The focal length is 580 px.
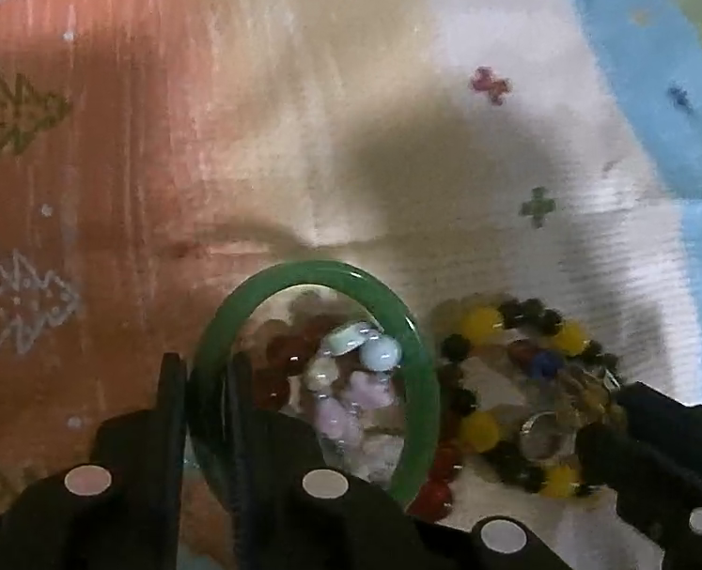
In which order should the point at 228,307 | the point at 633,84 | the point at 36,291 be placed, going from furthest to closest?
1. the point at 633,84
2. the point at 36,291
3. the point at 228,307

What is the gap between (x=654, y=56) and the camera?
28.4 centimetres

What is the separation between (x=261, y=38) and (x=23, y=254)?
4.65 inches

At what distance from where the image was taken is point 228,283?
0.17 metres

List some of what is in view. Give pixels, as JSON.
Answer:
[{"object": "pale bead bracelet", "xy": [350, 375]}, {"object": "green bangle", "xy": [420, 365]}]

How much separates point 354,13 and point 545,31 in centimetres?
10.3

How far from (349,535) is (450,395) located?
0.12 m

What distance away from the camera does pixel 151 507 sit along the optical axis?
7.3cm

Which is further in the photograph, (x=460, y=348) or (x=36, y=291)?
(x=460, y=348)

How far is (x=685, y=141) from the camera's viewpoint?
26.7cm

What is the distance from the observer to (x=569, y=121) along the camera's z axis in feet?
0.79

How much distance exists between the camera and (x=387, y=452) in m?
0.18

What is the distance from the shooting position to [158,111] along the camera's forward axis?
181 mm

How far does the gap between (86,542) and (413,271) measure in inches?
5.74

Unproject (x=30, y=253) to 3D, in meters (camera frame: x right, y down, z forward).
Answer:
(-0.095, -0.009, 0.153)

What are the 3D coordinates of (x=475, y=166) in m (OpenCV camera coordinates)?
(0.049, -0.044, 0.215)

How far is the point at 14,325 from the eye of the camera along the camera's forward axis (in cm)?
14.6

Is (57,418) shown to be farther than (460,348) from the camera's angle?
No
